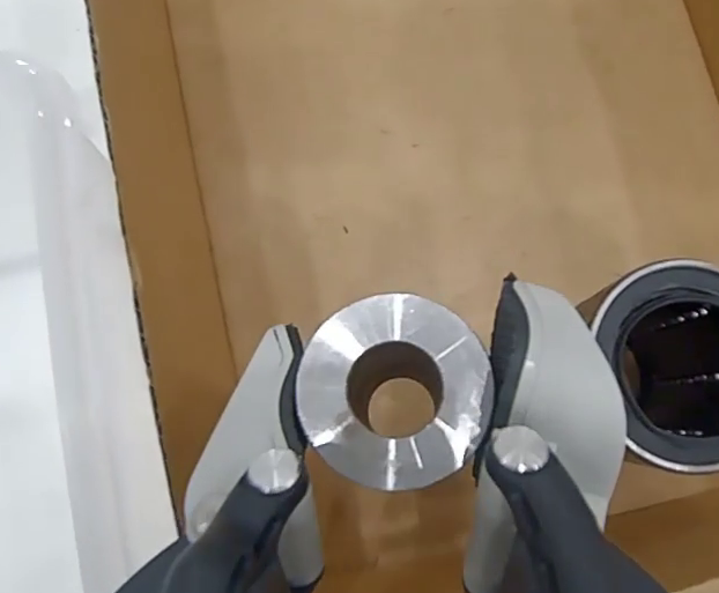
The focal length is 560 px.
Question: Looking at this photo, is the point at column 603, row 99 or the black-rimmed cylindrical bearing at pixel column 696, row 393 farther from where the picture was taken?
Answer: Seen from the camera, of the point at column 603, row 99 and the black-rimmed cylindrical bearing at pixel column 696, row 393 the further one is the point at column 603, row 99.

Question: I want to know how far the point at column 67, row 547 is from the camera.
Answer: The depth of the point at column 67, row 547 is 0.202 meters.

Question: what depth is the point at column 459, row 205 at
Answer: The camera sees the point at column 459, row 205 at a depth of 0.206 meters.

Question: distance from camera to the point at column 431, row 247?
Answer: The point at column 431, row 247 appears at a camera distance of 0.204 meters.

